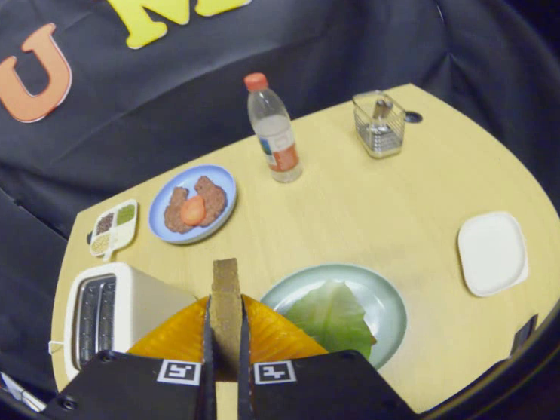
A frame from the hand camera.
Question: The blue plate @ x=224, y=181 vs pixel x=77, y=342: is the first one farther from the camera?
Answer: Yes.

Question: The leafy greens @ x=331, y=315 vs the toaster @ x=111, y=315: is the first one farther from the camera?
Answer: Yes.

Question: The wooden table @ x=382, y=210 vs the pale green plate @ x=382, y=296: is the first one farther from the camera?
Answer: Yes.

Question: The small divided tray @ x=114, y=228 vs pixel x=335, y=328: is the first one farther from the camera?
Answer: Yes.

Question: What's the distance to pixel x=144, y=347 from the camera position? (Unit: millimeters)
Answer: Approximately 73 millimeters.

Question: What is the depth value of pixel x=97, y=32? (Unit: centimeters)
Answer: Approximately 30.5 centimeters.

